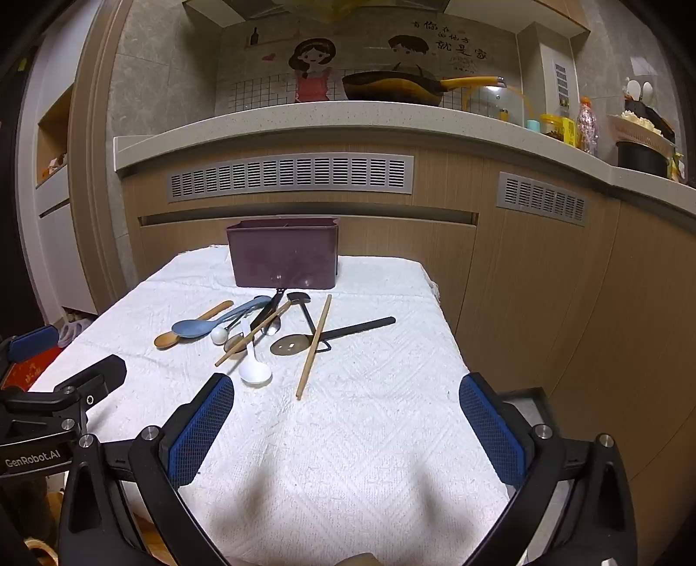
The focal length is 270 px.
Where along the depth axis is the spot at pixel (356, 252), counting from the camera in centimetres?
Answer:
~58.1 centimeters.
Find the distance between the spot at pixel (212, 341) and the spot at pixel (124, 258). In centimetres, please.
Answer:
~59.7 centimeters.
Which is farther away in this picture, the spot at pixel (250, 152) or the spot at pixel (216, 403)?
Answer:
The spot at pixel (250, 152).
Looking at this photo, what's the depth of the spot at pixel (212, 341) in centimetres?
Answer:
~31.4 centimeters.
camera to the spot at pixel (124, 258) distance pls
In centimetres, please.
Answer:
~59.8 centimeters.
